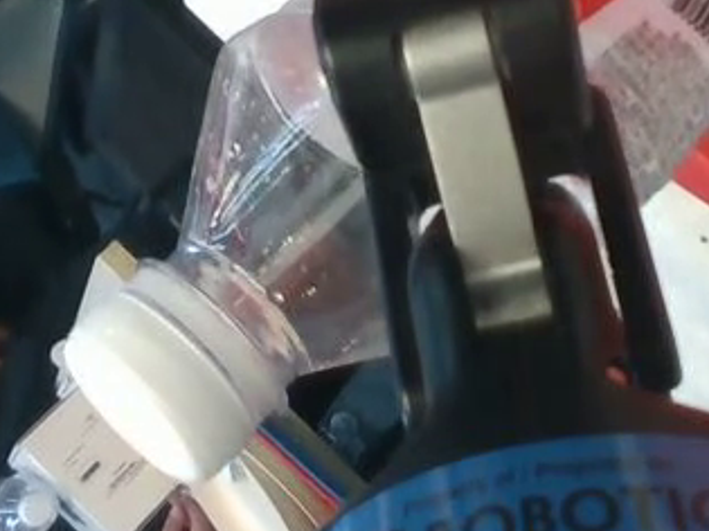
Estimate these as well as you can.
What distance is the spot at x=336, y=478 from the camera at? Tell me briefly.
Somewhere near 119.1 cm.

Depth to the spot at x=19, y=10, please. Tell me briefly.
Roughly 213.4 cm from the viewpoint.

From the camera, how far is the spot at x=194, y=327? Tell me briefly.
Looks like 20.6 cm.

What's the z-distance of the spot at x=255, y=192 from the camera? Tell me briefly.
I'd estimate 20.9 cm.

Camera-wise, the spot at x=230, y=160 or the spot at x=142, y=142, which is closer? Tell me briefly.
I'd say the spot at x=230, y=160.

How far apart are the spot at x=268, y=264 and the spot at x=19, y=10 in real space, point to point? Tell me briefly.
About 203.3 cm apart.

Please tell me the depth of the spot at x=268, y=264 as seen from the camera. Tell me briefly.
The spot at x=268, y=264 sits about 20.8 cm away.

